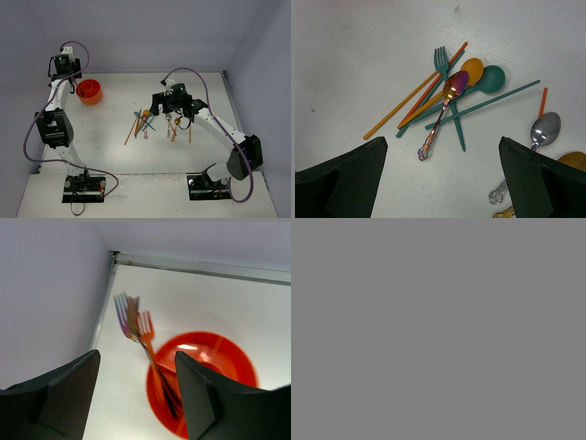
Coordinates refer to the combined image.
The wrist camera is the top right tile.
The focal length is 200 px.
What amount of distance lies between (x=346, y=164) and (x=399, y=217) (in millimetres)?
309

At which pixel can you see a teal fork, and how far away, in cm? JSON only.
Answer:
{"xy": [443, 60], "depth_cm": 33.1}

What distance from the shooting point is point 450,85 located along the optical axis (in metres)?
0.312

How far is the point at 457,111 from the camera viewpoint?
327mm

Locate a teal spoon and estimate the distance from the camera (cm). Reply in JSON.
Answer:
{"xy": [492, 78], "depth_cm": 29.6}

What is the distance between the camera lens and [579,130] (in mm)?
271

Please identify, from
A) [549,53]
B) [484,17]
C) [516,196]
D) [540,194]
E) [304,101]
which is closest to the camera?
[540,194]

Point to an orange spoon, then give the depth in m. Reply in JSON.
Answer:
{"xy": [473, 70], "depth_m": 0.309}

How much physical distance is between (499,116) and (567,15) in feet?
0.564

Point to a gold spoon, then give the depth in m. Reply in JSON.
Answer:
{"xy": [573, 158], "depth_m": 0.262}

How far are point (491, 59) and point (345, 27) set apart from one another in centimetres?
30.2

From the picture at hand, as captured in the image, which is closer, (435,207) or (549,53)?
(549,53)

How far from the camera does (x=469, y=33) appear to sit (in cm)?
32.8

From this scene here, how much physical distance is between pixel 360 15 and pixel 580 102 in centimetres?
41.2

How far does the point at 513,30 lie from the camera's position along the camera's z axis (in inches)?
12.05

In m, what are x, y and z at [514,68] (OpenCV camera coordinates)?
(0.112, -0.062, 0.303)

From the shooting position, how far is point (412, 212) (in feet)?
1.121

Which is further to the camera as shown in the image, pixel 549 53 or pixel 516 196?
pixel 549 53

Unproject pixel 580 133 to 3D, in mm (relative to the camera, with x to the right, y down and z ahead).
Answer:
(192, 33, 270)

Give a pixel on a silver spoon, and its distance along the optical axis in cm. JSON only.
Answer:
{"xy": [545, 128], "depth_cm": 27.3}

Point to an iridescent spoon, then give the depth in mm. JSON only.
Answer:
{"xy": [455, 83], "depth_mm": 311}

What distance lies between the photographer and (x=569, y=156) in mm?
266

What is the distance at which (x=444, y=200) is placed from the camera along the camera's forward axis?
1.065 ft
